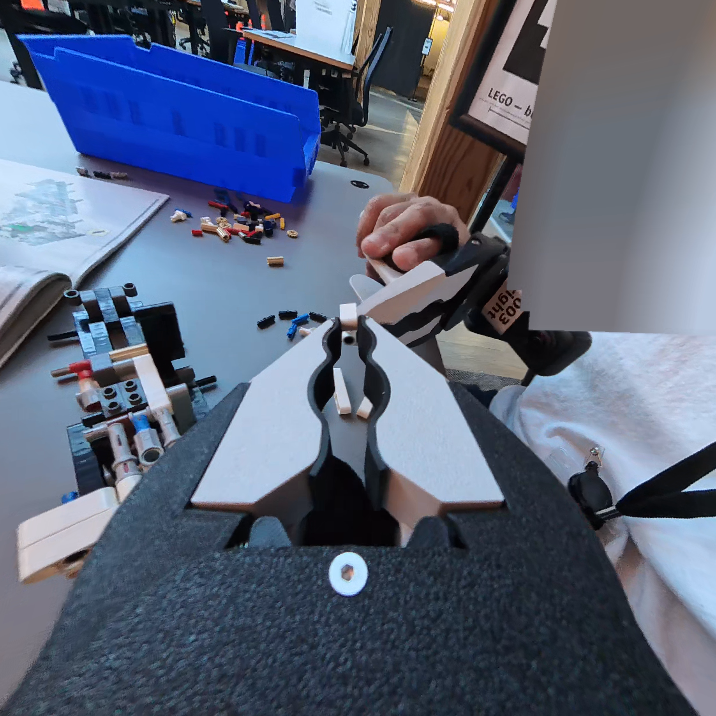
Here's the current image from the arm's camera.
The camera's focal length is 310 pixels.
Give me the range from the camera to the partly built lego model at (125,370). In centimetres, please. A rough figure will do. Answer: The distance from the camera to the partly built lego model at (125,370) is 15 cm.
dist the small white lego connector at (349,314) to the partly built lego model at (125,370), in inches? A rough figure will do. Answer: The vector from the small white lego connector at (349,314) to the partly built lego model at (125,370) has a length of 4 in.
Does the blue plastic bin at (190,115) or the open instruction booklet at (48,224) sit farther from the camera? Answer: Seen from the camera, of the blue plastic bin at (190,115) and the open instruction booklet at (48,224) the further one is the blue plastic bin.
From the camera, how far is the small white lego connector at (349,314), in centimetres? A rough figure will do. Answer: The camera is separated from the small white lego connector at (349,314) by 14 cm.
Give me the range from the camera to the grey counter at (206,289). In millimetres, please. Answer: The grey counter at (206,289) lies at roughly 270 mm from the camera.
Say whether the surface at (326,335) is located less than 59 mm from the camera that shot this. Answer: Nope.
